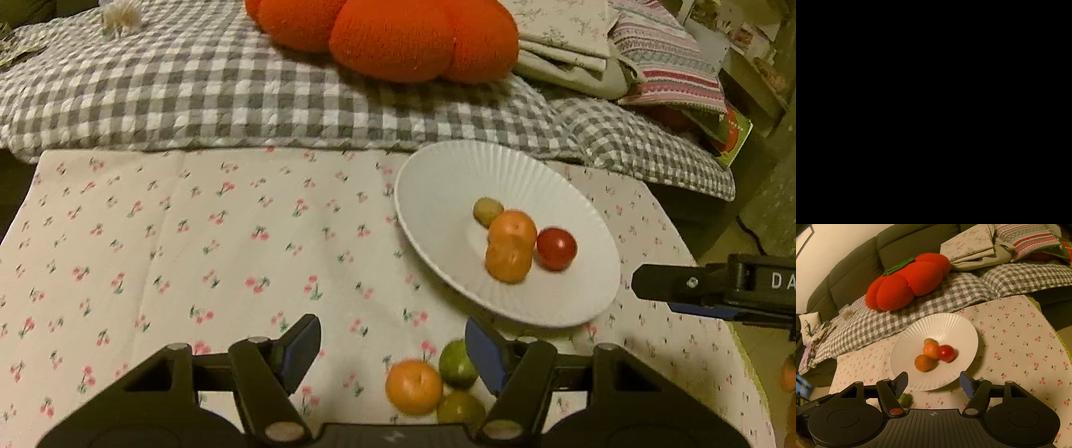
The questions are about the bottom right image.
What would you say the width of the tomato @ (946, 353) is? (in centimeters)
Close to 4.0cm.
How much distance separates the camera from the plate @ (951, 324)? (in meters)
0.316m from the camera.
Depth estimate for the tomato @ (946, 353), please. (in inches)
Close to 10.0in.
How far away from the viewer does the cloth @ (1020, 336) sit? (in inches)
Maybe 9.8in.
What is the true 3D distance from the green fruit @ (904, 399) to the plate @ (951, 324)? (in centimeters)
Estimated: 20.8cm.
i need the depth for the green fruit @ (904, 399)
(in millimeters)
About 244mm.
